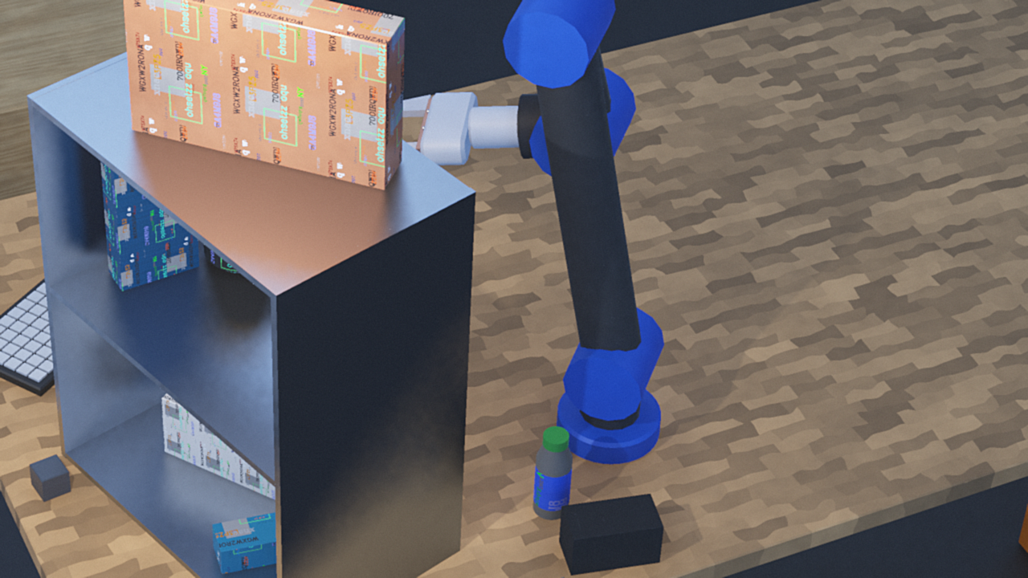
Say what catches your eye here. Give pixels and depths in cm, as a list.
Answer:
- cube (50,478): 296.9 cm
- bottle (552,474): 295.3 cm

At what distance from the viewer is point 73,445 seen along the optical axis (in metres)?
3.04

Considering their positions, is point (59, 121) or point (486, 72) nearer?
point (59, 121)

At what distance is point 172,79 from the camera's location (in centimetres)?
261.3

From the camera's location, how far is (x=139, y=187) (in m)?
2.60

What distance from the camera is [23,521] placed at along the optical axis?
2962 mm

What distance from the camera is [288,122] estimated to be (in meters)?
2.60

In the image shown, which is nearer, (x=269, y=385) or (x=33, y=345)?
(x=269, y=385)

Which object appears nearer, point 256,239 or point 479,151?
point 256,239

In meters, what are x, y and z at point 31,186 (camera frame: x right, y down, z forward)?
(-0.876, -0.186, 4.653)

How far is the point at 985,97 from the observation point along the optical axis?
369.5cm

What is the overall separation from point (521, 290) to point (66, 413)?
63.8 cm

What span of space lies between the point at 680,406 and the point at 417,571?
43.8cm

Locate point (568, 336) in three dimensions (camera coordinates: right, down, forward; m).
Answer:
(0.069, 0.061, 3.253)

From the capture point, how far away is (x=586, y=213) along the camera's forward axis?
9.443ft

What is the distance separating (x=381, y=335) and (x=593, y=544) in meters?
0.43

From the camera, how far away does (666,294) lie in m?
3.33

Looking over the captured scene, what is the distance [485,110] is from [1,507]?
151.2 cm
